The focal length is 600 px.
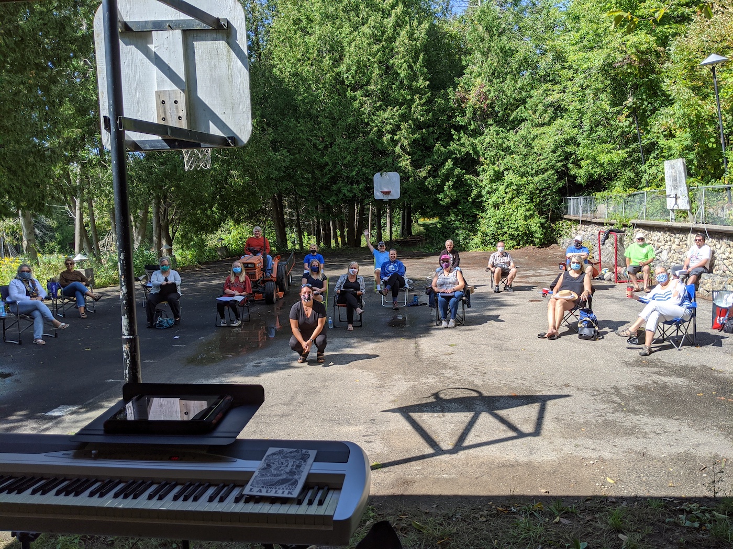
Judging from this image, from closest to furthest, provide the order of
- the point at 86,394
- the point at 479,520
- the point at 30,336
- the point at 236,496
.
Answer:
the point at 236,496, the point at 479,520, the point at 86,394, the point at 30,336

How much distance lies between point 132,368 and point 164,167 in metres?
18.8

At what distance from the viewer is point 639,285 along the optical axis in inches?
555

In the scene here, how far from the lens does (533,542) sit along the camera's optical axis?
375 cm

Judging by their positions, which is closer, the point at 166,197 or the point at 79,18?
the point at 79,18

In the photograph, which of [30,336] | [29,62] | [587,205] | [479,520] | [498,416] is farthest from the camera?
[587,205]

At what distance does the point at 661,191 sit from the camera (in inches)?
660

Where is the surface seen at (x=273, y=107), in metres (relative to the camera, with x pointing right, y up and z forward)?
(-4.30, 7.67, 27.59)

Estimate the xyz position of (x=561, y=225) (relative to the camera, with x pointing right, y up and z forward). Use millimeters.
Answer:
(8508, 2135, 26156)

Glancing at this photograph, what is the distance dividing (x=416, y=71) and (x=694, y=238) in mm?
16984

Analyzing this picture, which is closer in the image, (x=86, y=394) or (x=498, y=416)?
(x=498, y=416)

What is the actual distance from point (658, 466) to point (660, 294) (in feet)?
15.3

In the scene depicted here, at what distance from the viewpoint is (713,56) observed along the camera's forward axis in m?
13.4

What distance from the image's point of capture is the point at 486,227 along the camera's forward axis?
89.0 feet

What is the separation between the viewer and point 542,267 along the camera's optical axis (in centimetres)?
1978

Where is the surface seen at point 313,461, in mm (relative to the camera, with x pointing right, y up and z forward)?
(-194, -684, 2191)

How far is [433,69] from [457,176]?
6.34m

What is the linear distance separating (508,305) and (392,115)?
655 inches

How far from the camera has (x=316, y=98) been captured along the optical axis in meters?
27.6

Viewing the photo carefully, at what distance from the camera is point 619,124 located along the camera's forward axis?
23.2 meters

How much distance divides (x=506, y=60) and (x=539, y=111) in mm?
3392

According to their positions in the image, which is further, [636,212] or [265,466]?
[636,212]

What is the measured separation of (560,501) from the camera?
167 inches
